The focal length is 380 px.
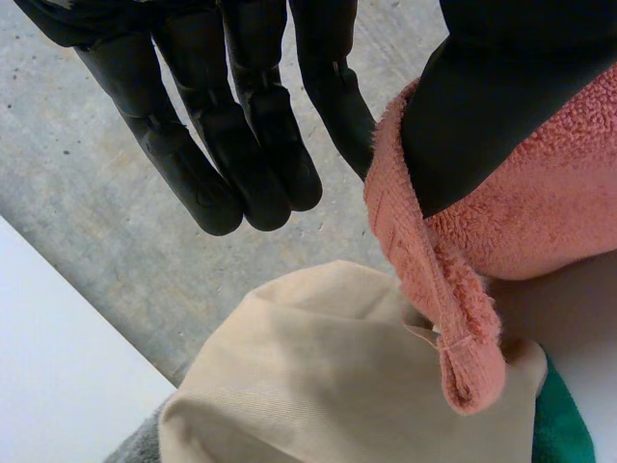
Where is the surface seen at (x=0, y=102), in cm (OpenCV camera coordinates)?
(-41.8, -17.9, 50.8)

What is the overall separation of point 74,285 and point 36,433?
7.94 inches

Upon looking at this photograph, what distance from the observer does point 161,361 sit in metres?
0.559

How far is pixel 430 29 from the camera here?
0.555 m

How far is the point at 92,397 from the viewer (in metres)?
0.515

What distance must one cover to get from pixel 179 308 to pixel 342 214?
0.277 metres

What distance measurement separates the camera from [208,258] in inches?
21.76

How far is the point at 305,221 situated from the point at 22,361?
0.419m

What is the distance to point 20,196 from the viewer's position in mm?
521

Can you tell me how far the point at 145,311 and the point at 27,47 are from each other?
391 millimetres

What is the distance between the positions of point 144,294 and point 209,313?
0.098 m

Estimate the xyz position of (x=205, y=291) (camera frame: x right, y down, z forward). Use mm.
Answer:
(-152, 84, 557)

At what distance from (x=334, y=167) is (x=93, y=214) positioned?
0.349 meters

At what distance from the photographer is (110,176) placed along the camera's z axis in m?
0.529

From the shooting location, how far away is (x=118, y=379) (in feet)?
1.713

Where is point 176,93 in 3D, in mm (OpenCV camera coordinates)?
(-184, -197, 523)

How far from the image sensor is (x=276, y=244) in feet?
1.837

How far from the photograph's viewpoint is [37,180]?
1.710 ft
